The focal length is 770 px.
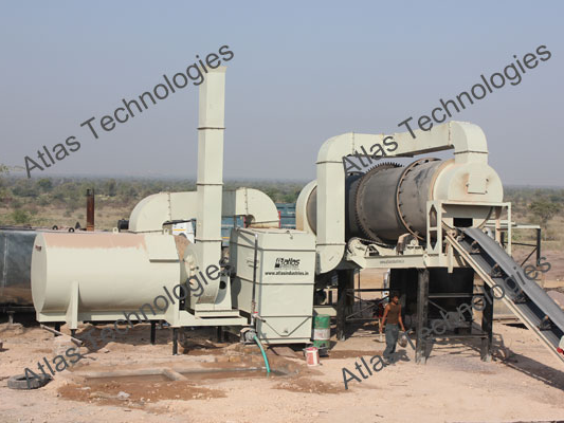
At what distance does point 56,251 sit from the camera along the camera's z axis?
1545 cm

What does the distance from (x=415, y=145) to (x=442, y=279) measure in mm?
3272

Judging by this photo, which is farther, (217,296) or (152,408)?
(217,296)

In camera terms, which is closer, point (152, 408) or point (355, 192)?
point (152, 408)

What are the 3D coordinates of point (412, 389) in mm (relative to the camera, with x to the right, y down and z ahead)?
(2369, 3246, 13929)

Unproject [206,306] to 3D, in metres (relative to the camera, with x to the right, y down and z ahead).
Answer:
(-1.64, 2.07, 16.75)

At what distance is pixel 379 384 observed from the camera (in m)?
14.3

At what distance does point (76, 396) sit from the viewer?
40.8 feet

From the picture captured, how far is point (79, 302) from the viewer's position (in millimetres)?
15543

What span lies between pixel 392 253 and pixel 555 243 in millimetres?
34760

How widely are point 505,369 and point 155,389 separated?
756 cm

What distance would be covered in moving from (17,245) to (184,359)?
18.3 feet

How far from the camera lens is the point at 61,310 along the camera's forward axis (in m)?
15.7

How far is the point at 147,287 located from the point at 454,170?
22.5ft

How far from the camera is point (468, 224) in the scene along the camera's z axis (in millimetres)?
16771

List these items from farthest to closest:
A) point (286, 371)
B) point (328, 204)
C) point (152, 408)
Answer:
1. point (328, 204)
2. point (286, 371)
3. point (152, 408)

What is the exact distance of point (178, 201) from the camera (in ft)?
59.8

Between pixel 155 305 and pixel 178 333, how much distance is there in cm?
95

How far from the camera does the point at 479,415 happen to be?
487 inches

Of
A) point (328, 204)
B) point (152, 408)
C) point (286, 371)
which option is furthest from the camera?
point (328, 204)

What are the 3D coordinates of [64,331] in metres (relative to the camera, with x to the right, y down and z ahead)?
(-5.27, 2.91, 18.60)

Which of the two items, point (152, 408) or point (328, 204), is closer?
point (152, 408)

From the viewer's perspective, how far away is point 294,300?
16.7 m
